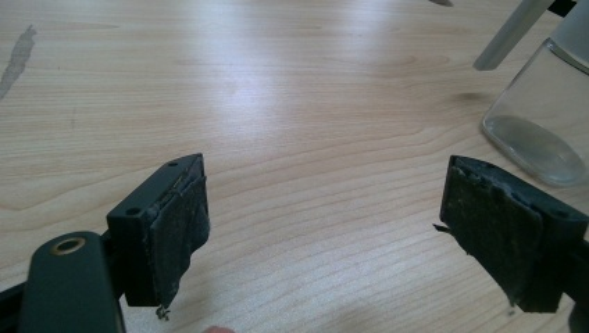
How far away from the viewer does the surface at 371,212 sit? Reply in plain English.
Maybe 14.9 centimetres.
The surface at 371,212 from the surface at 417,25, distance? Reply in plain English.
29.4 centimetres or so.
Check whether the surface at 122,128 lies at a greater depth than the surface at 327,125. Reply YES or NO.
NO
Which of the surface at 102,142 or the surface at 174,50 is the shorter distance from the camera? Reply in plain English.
Going with the surface at 102,142.
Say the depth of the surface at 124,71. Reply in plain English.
18.8 centimetres or so.
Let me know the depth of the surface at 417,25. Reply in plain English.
Close to 34.9 centimetres.
